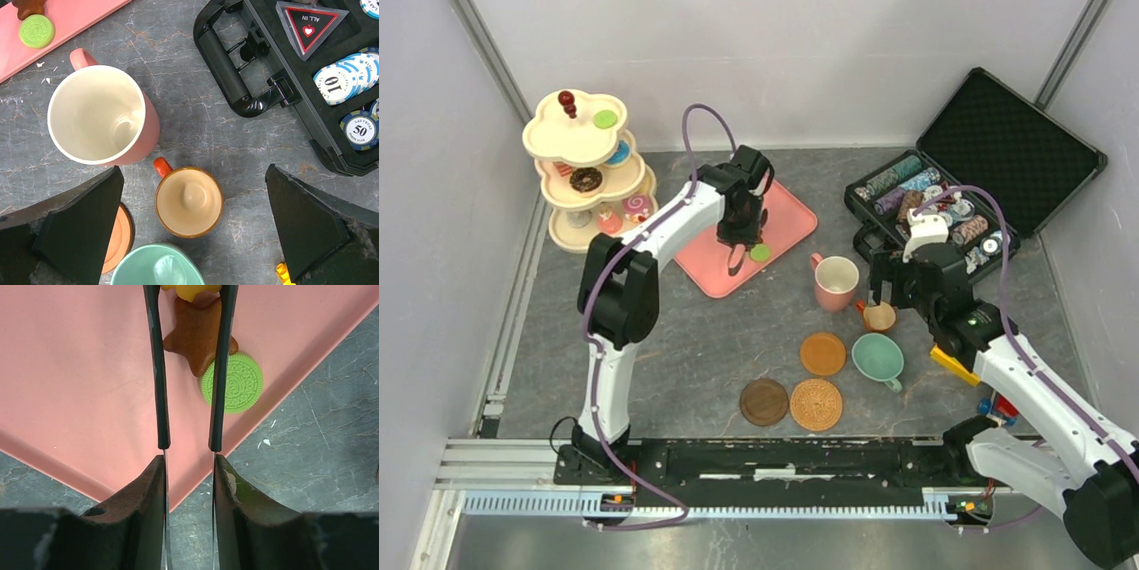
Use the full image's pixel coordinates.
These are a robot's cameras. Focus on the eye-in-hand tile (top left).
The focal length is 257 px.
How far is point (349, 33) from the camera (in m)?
0.260
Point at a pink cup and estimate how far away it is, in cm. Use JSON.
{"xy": [98, 116], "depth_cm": 26.3}
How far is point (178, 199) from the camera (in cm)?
27.8
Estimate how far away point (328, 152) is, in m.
0.251
